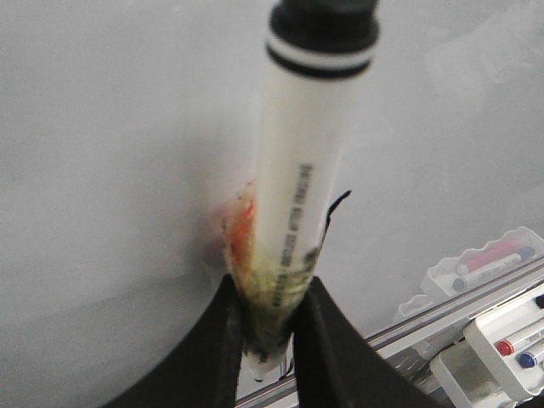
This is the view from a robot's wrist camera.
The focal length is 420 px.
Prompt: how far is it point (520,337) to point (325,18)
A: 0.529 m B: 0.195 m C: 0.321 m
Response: A: 0.529 m

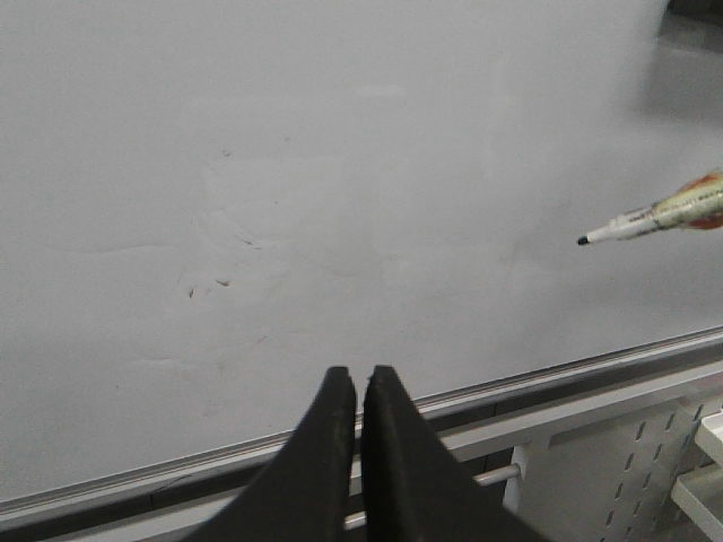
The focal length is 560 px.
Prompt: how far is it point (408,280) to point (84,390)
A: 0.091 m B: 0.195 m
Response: B: 0.195 m

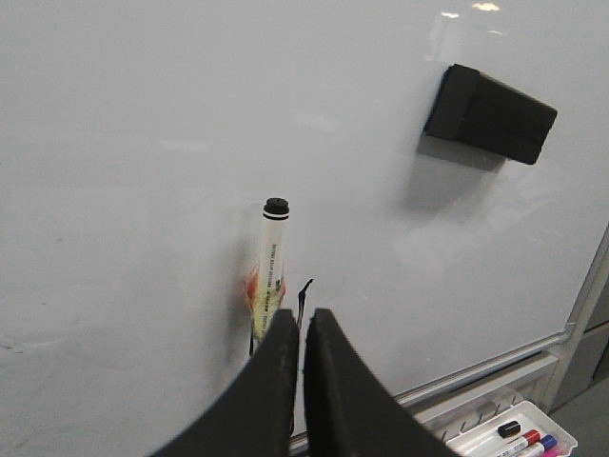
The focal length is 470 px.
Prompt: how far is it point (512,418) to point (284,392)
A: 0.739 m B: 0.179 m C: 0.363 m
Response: A: 0.739 m

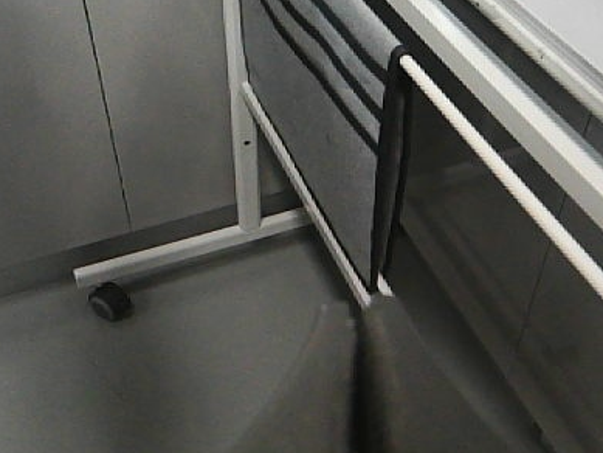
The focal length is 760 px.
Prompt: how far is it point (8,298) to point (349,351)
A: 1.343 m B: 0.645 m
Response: A: 1.343 m

